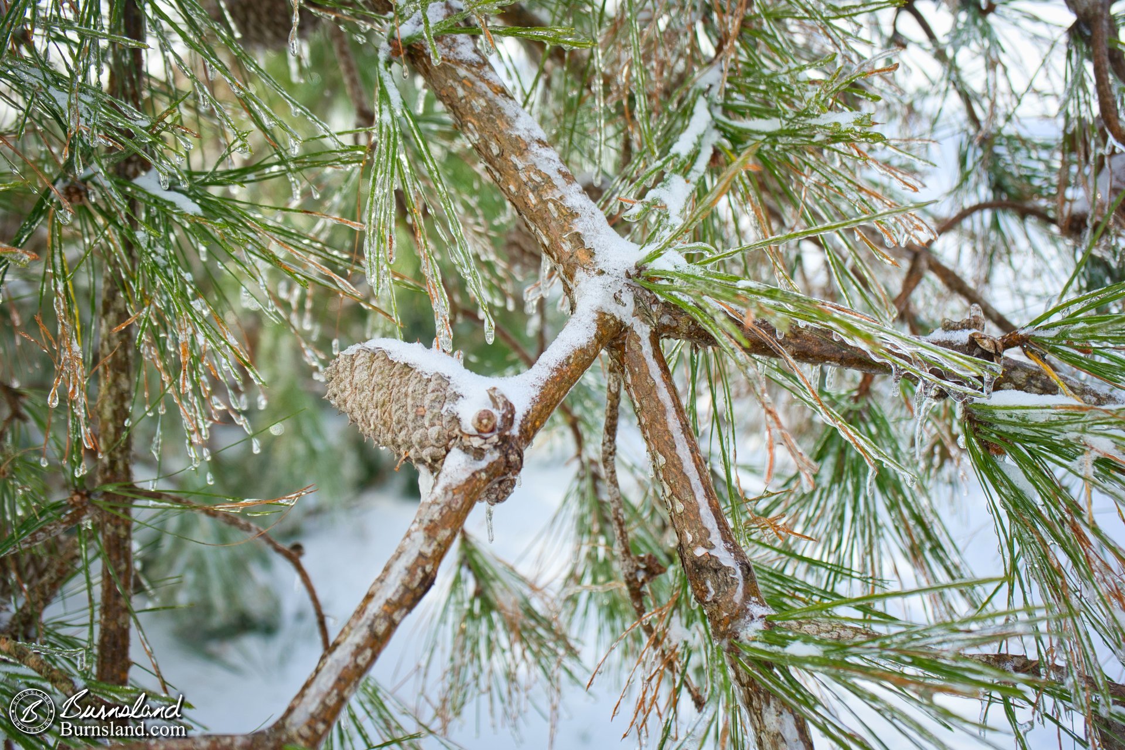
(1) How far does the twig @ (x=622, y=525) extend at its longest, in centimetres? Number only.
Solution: 18.7
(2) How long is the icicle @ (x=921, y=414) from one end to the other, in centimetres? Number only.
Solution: 3.6
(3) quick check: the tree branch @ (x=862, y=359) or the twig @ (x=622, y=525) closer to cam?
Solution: tree branch
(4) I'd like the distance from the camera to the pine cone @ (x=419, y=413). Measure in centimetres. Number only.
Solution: 30.2
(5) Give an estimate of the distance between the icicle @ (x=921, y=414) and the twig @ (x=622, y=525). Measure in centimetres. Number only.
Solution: 15.8
